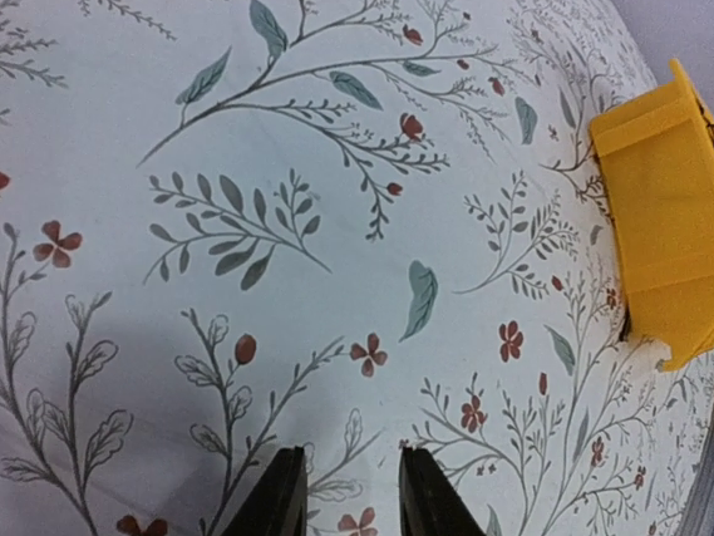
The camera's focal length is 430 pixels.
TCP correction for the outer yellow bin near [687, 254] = right 0.184 m and up 0.004 m
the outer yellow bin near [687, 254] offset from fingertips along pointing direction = 0.106 m
